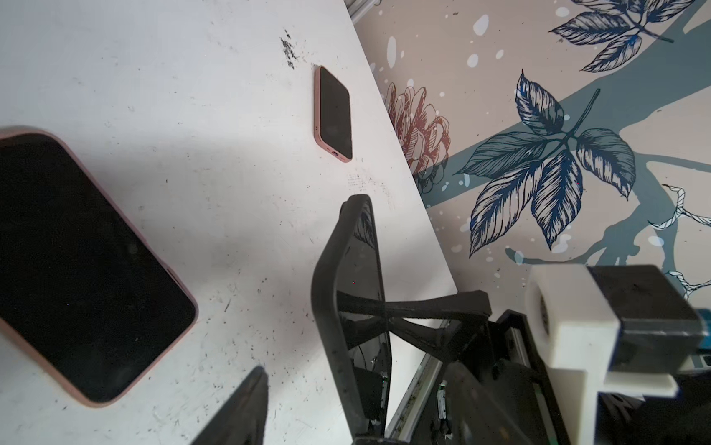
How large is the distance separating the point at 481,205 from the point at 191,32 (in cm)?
59.3

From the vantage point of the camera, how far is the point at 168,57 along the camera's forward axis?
26.4cm

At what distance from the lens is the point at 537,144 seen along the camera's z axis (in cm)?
55.4

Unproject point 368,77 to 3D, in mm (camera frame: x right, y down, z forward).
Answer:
(29, -305, 627)

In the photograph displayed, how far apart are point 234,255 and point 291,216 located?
83mm

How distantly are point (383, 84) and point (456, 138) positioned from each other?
0.229 metres

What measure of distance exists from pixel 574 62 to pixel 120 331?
2.319ft

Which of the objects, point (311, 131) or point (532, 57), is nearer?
point (311, 131)

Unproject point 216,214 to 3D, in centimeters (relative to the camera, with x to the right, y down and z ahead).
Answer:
(-12.4, -0.7, 25.3)

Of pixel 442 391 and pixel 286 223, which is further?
pixel 442 391

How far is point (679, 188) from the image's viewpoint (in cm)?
46.0

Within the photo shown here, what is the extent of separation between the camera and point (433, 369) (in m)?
0.446

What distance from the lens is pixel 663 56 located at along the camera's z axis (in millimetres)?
438

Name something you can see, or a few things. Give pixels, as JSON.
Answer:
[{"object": "phone case", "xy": [325, 302]}]

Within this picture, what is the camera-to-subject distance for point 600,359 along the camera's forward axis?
10.6cm

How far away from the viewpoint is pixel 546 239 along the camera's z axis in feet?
1.909

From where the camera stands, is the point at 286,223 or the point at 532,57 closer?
the point at 286,223

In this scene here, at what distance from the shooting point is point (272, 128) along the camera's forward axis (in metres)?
0.343
